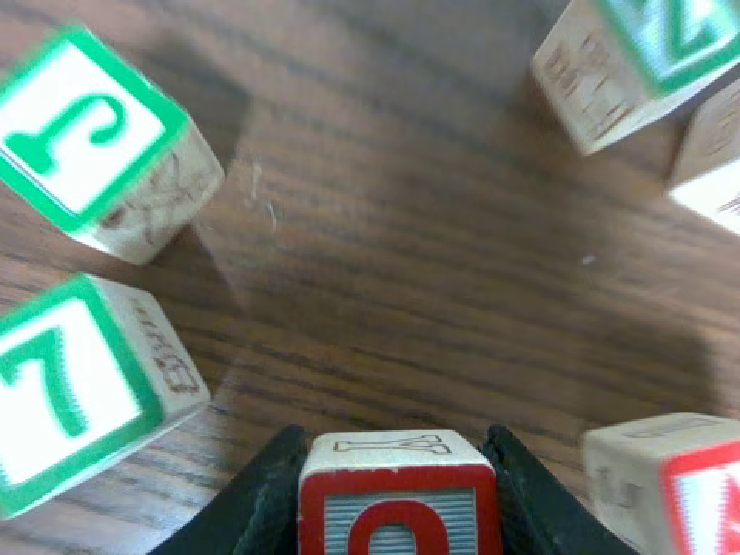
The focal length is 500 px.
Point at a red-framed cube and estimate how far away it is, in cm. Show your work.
Position in the image: (393, 497)
Endpoints: (296, 492), (497, 492)
Apparent span = 497 - 296 = 201 px
Real span ~ 2.9 cm
Depth = focal length * real span / apparent span = 500 * 2.9 / 201 = 7.2 cm
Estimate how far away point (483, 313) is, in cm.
12.3
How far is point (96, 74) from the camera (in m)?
0.090
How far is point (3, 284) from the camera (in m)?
0.112
